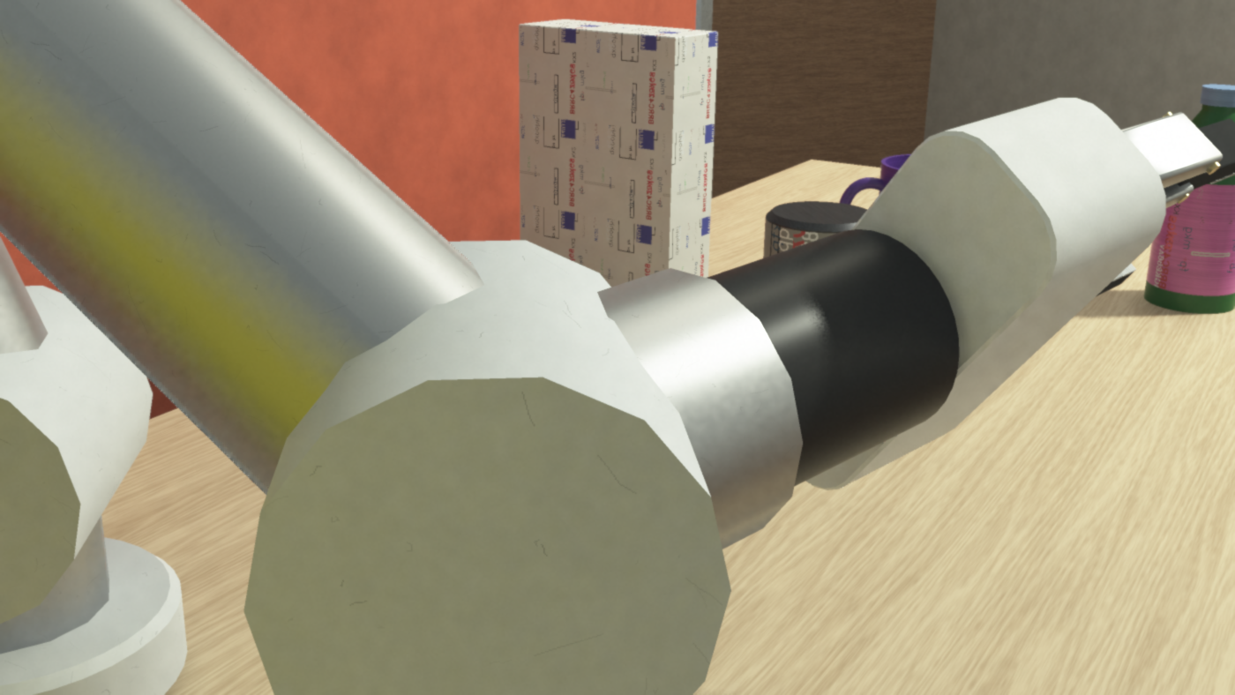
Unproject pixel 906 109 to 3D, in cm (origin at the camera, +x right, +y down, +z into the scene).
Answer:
(102.2, -84.1, 469.4)

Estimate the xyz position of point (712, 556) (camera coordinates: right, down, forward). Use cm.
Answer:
(1.9, 4.3, 27.2)

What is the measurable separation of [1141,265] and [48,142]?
41.61 inches

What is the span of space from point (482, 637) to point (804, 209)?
641 mm

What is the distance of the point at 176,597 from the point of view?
0.539 m

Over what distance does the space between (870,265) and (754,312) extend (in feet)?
0.160

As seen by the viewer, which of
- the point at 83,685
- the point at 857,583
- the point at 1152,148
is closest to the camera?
the point at 1152,148

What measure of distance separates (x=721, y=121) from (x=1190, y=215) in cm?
343.2

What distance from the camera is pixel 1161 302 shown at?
1.059 m

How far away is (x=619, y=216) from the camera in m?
0.971

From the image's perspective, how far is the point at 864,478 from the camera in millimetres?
738

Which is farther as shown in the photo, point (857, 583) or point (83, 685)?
point (857, 583)

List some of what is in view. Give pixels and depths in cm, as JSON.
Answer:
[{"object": "bottle", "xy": [1198, 235], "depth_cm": 102.7}]

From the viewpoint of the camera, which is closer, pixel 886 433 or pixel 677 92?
pixel 886 433

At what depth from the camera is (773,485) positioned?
335mm

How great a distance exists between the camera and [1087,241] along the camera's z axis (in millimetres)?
365

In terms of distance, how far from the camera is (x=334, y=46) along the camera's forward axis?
1.127 meters

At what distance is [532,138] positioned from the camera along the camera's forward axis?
3.276ft
